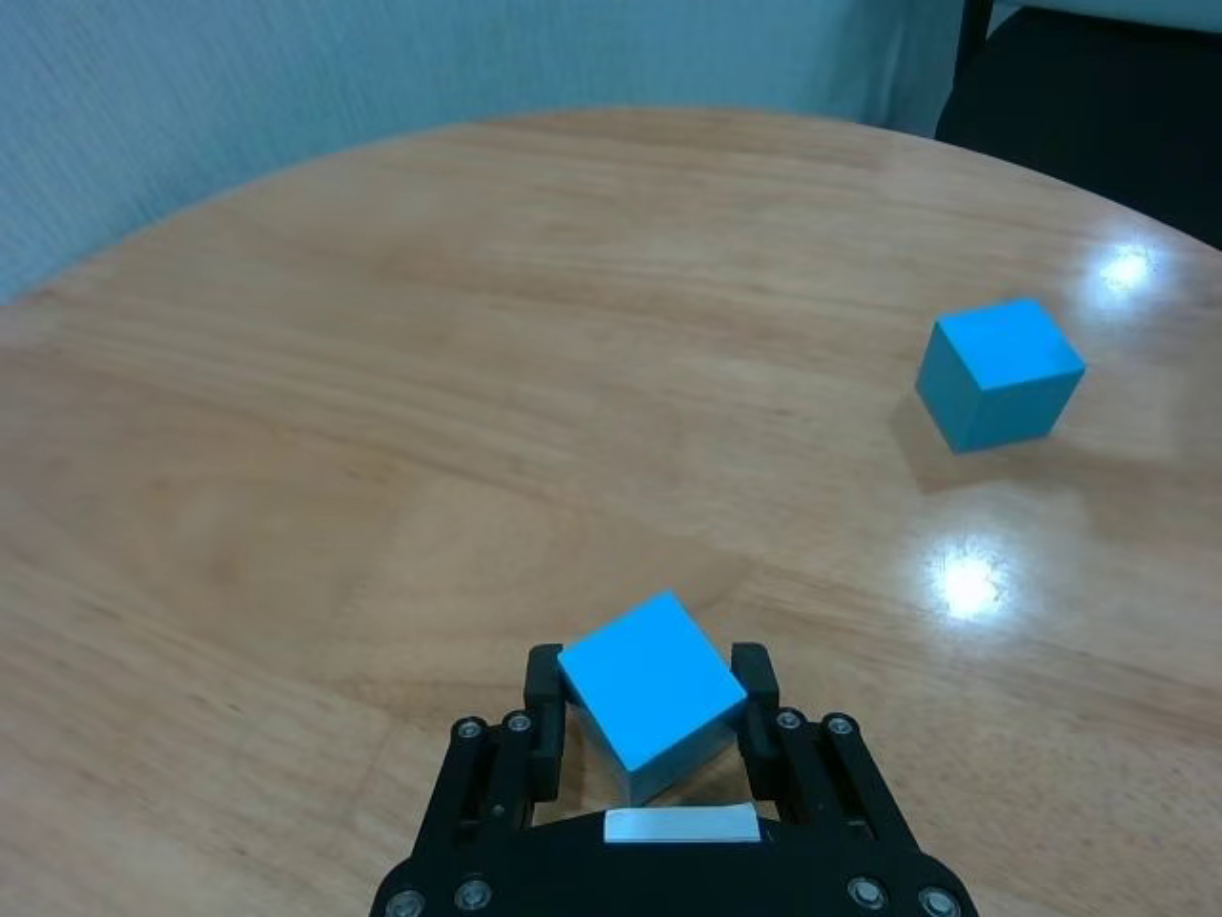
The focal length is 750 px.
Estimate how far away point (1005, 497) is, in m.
0.217
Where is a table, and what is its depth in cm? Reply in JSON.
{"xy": [384, 423], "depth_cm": 26.2}
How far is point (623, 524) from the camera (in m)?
0.227
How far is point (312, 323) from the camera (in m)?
0.298
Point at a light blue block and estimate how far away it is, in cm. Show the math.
Position in the image: (650, 694)
Edge pixels: (615, 619), (696, 762)
Apparent size = sqrt((696 - 615)**2 + (762 - 619)**2) = 164 px
Physical size ~ 3.6 cm
Distance from the camera = focal length * physical size / apparent size = 750 * 3.6 / 164 = 16.5 cm
